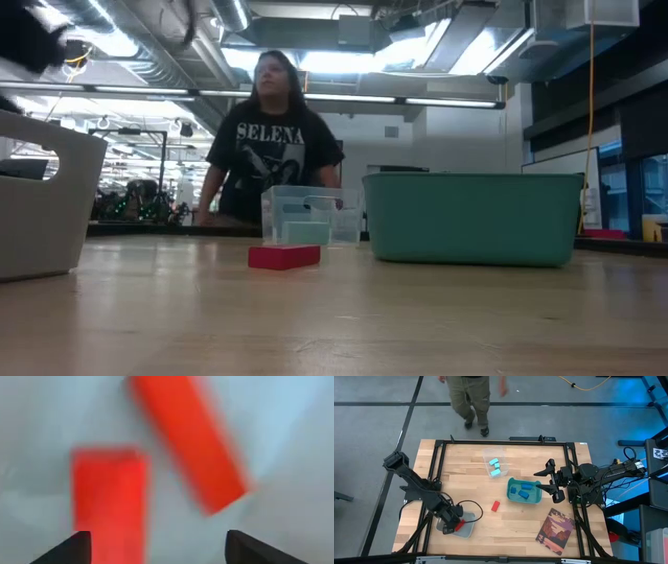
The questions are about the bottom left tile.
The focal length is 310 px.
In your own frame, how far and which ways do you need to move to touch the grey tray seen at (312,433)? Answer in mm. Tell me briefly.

Travel 91 mm right, 29 mm up and 70 mm forward.

